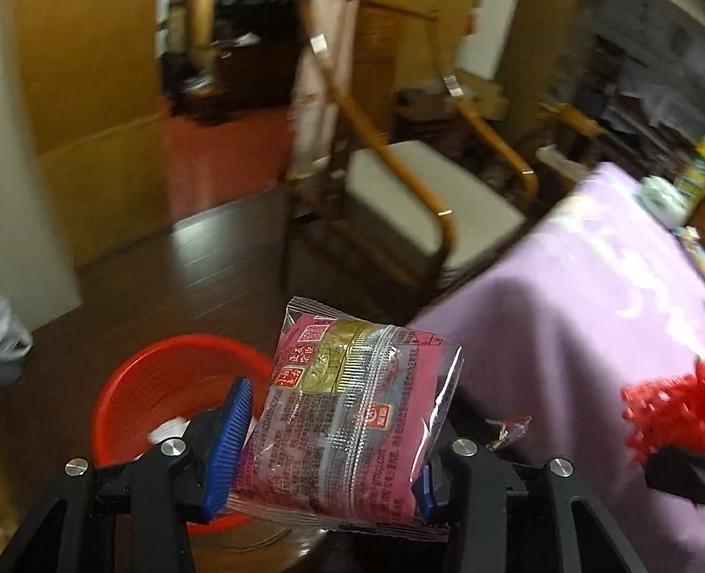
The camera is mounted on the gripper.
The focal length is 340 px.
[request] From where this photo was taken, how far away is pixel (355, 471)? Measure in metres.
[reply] about 0.075 m
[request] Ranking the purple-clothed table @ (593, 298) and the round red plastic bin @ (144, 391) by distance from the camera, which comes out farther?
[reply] the round red plastic bin
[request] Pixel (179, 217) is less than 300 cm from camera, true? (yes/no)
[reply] yes
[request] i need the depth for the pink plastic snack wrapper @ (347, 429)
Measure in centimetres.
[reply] about 8.3 cm
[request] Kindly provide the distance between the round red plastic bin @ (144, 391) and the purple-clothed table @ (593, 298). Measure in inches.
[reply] about 18.0 in
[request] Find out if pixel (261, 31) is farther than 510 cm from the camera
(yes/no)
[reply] no
